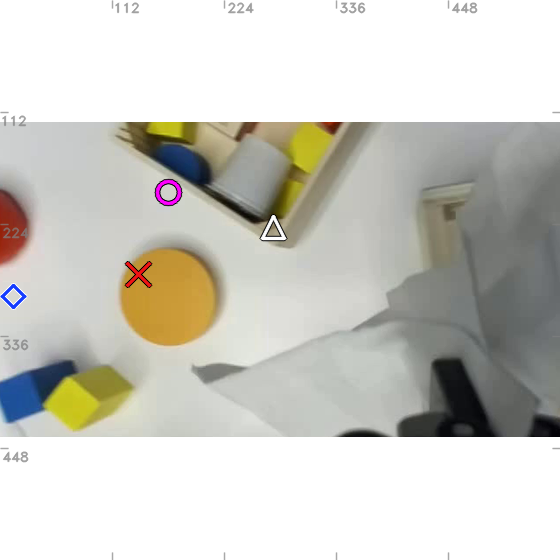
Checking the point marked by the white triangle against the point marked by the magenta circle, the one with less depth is the point marked by the white triangle.
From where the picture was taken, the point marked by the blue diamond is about 52.9 cm away.
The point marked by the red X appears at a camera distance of 49.0 cm.
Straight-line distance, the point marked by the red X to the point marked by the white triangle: 11.9 cm.
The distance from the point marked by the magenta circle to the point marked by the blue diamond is 15.0 cm.
